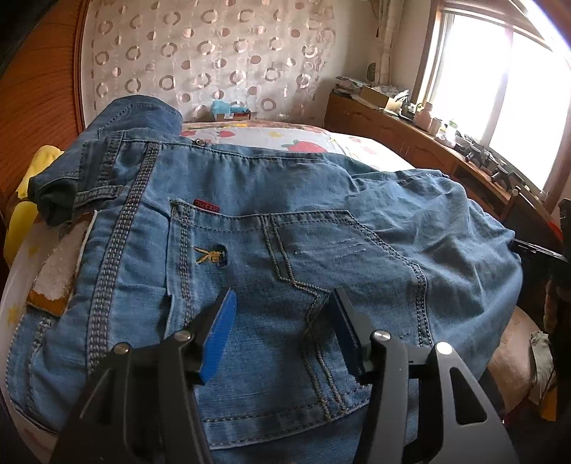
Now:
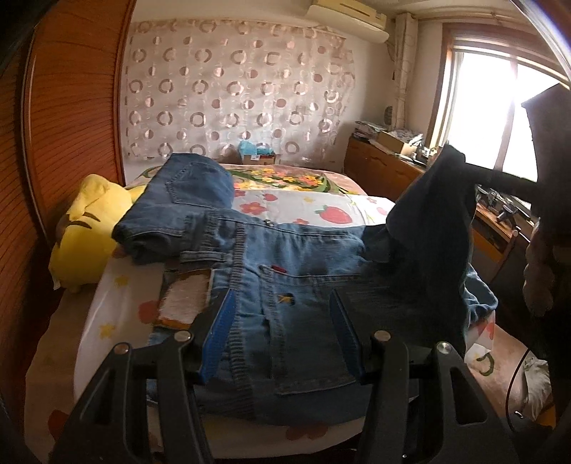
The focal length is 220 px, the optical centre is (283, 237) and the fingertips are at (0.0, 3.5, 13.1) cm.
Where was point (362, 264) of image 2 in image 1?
[348, 198]
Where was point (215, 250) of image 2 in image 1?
[109, 184]
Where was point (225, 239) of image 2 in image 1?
[127, 167]
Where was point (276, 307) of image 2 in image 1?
[192, 272]
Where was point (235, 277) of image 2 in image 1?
[124, 219]
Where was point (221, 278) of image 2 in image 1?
[104, 223]
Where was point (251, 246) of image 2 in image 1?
[164, 172]
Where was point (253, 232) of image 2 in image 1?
[172, 154]
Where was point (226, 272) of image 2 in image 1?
[115, 213]
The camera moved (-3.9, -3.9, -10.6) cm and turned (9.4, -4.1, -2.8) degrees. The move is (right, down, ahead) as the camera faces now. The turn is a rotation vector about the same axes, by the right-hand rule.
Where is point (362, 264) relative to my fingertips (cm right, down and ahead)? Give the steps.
Same point in image 1: (348, 198)
Lens distortion: too large to triangulate
Depth ≈ 29.5 cm
Right of the camera ≈ 11.1 cm
Down from the camera ≈ 3.8 cm
From the fingertips = (right, down, depth) - fingertips = (11.1, 3.8, 29.5) - (0.0, 3.5, 13.1) = (11.1, 0.3, 16.4) cm
If I closed now, would that point be between the fingertips? no
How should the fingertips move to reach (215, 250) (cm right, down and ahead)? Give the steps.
Same point in image 1: (109, 184)
Lens distortion: too large to triangulate
Depth ≈ 24.1 cm
Right of the camera ≈ -7.8 cm
Down from the camera ≈ 1.5 cm
From the fingertips = (right, down, depth) - fingertips = (-7.8, 1.5, 24.1) - (0.0, 3.5, 13.1) = (-7.8, -2.0, 11.0) cm
If I closed now, would that point be between the fingertips? no
